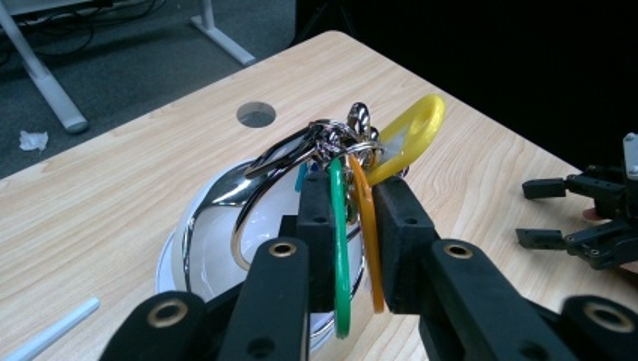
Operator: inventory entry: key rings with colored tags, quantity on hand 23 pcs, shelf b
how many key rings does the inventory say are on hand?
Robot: the inventory lists 23 pcs on hand.
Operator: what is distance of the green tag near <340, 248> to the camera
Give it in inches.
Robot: 3.3 in
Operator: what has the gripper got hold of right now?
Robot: colorful tags on metal rings
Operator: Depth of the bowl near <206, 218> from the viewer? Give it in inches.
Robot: 7.9 in
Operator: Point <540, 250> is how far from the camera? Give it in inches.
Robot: 13.6 in
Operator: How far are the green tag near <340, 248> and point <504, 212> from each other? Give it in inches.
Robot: 13.9 in
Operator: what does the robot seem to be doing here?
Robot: it looks like it's picking up a bunch of tagged keys or rings from a dish, or putting them in.
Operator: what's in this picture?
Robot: a black gripper is holding some colorful tags on metal rings above a white dish on a light wood table, with another black gripper off to the right.
